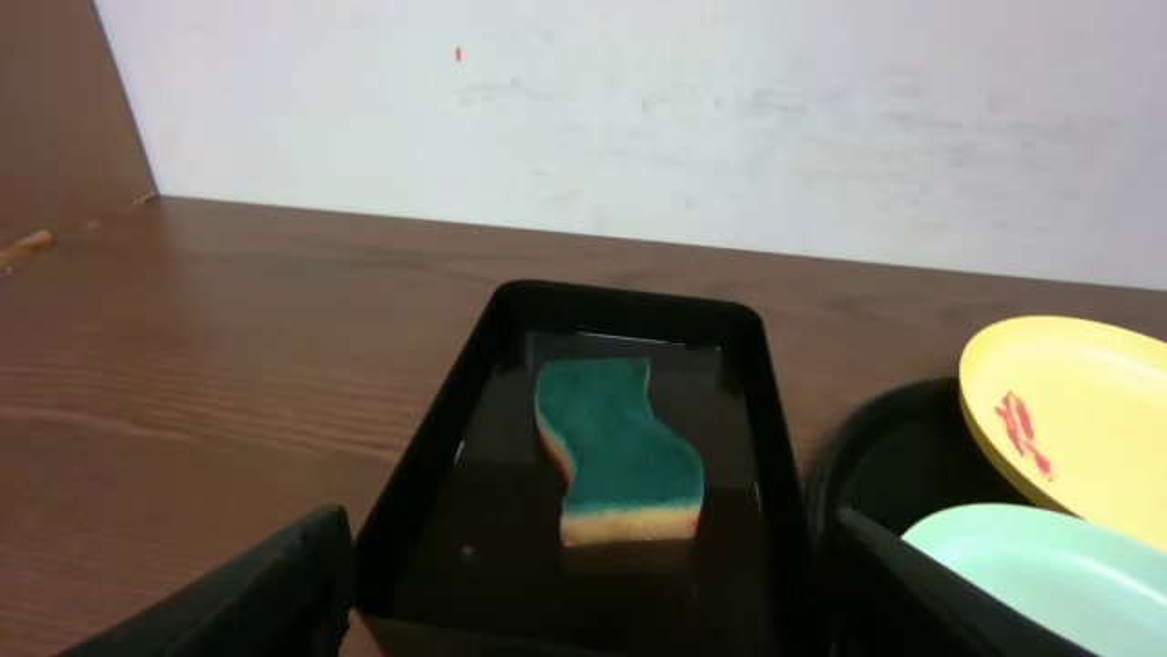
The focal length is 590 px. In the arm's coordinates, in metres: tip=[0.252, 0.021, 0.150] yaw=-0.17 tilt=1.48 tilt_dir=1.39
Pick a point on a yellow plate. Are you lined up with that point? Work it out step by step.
Yellow plate: at (1076, 400)
Where the gripper would land if lowered straight down: below the image
Offset right in the image ≈ 0.322 m
Offset up in the image ≈ 0.232 m
Image right, in the arm's axes = (cos(yaw), sin(yaw)) = (cos(-0.17), sin(-0.17)) = (0.986, -0.169)
Image up, in the arm's axes = (-sin(yaw), cos(yaw)) = (0.169, 0.986)
Move = offset right × image right + offset up × image up = 0.322 × (0.986, -0.169) + 0.232 × (0.169, 0.986) = (0.357, 0.174) m
Target = tip + move = (0.252, 0.021) + (0.357, 0.174) = (0.609, 0.195) m
Distance to move = √(0.357² + 0.174²) = 0.397 m
Lined up (within 0.02 m)? 0.397 ≥ 0.02, so no
